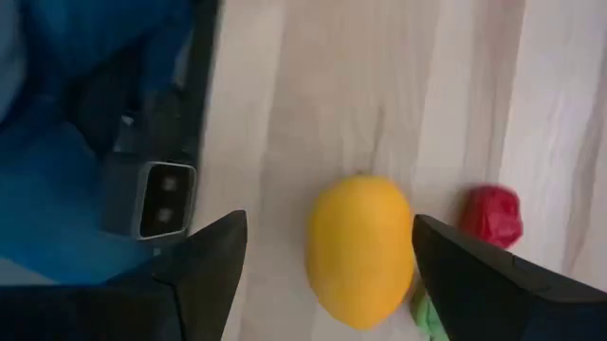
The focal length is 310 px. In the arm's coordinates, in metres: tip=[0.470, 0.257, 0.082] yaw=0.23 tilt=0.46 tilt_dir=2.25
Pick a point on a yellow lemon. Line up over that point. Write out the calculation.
Yellow lemon: at (358, 265)
Spot straight below the gripper: (344, 214)
Error right in the picture ≈ 0.007 m
Error up in the picture ≈ -0.023 m
Picture right, in the arm's axes = (cos(yaw), sin(yaw)) = (cos(0.23), sin(0.23)) = (0.974, 0.228)
Picture up, in the arm's axes = (-sin(yaw), cos(yaw)) = (-0.228, 0.974)
Move = error right × picture right + error up × picture up = 0.007 × (0.974, 0.228) + (-0.023) × (-0.228, 0.974) = (0.012, -0.021) m
New position = tip + move = (0.470, 0.257) + (0.012, -0.021) = (0.482, 0.236) m
Length of the move = √(0.012² + (-0.021)²) = 0.024 m
Lined up to begin with (within 0.02 m)? 0.024 ≥ 0.02, so no
